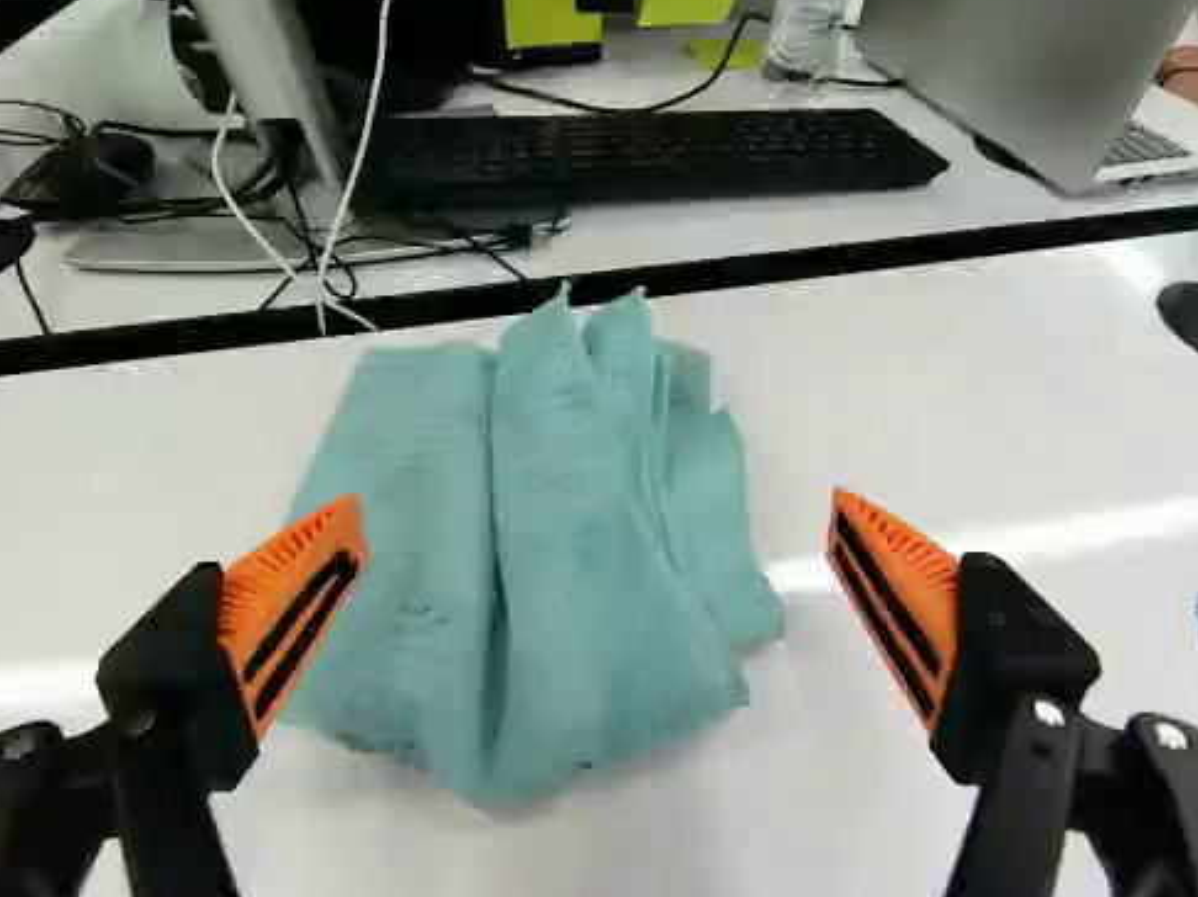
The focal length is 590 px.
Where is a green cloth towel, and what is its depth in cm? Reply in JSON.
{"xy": [563, 595], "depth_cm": 22.2}
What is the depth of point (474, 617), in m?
0.217
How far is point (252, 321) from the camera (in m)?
0.361
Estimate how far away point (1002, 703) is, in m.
0.107
